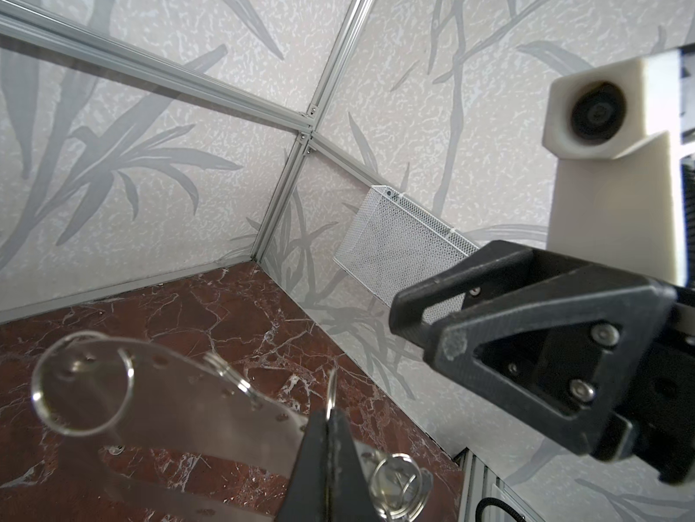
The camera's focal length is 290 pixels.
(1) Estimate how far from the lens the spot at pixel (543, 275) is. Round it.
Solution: That's 14 cm.
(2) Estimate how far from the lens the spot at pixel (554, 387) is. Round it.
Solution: That's 12 cm.
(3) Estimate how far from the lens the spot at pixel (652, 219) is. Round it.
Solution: That's 12 cm.
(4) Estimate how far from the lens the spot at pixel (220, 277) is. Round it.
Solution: That's 71 cm.
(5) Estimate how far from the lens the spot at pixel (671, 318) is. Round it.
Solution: That's 12 cm.
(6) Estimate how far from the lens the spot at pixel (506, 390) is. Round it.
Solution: That's 11 cm.
